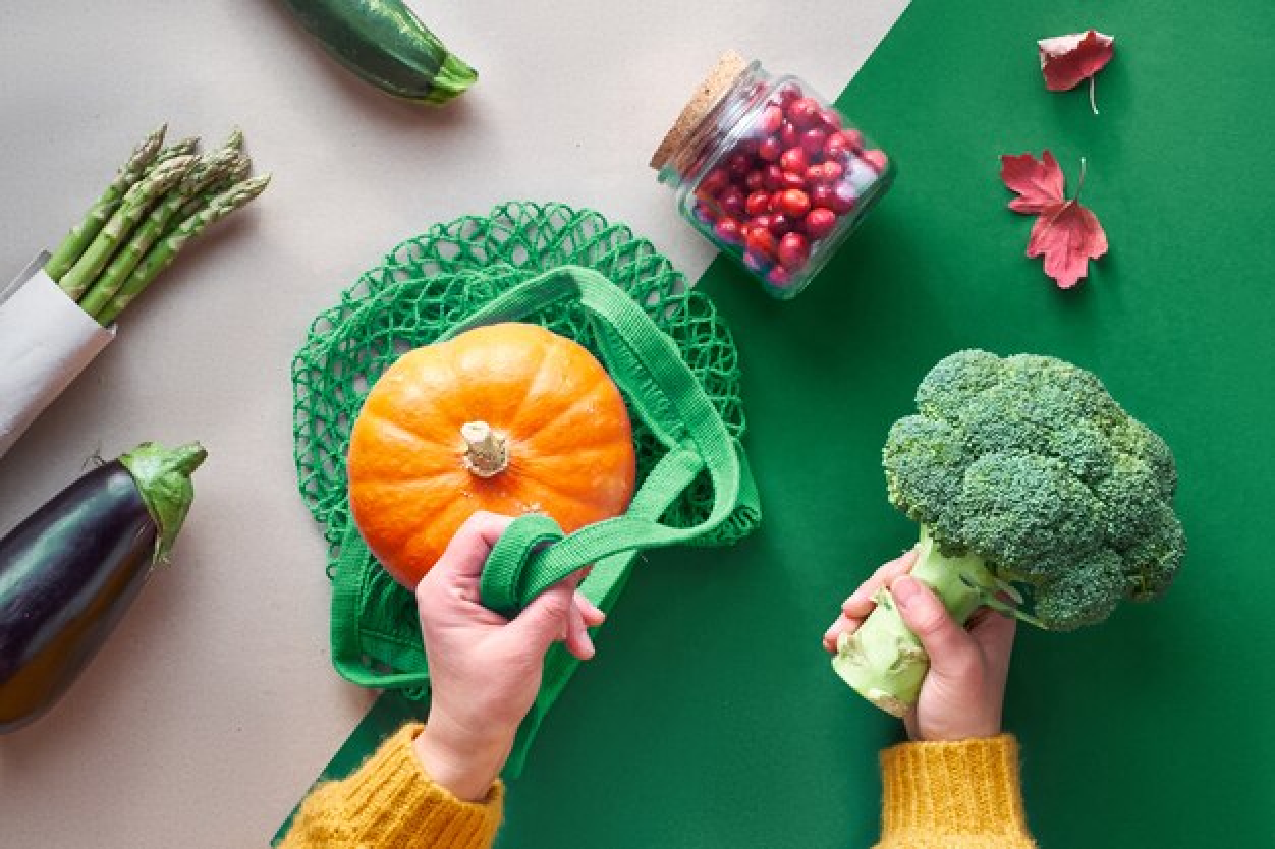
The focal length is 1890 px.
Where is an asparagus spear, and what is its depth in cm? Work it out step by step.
Location: (178, 243)
Endpoints: (96, 318), (267, 174)
Span in the image = sqrt((267 - 96)**2 + (318 - 174)**2) = 224 px
Actual span ~ 15.6 cm
Depth = focal length * actual span / span in the image = 1890 * 15.6 / 224 = 131.6 cm
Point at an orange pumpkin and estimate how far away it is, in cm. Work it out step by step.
Location: (485, 442)
Endpoints: (351, 487), (622, 400)
Span in the image = sqrt((622 - 351)**2 + (487 - 400)**2) = 285 px
Actual span ~ 18.2 cm
Depth = focal length * actual span / span in the image = 1890 * 18.2 / 285 = 120.7 cm
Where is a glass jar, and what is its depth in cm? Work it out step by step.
Location: (770, 172)
Endpoints: (695, 94), (840, 243)
Span in the image = sqrt((840 - 695)**2 + (243 - 94)**2) = 208 px
Actual span ~ 13.7 cm
Depth = focal length * actual span / span in the image = 1890 * 13.7 / 208 = 124.5 cm
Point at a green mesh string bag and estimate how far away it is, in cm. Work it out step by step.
Location: (569, 304)
Endpoints: (333, 658), (671, 263)
Span in the image = sqrt((671 - 333)**2 + (658 - 263)**2) = 520 px
Actual span ~ 35.9 cm
Depth = focal length * actual span / span in the image = 1890 * 35.9 / 520 = 130.5 cm
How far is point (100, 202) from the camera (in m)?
1.306
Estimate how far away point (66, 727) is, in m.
1.329
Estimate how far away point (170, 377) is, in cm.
133.2
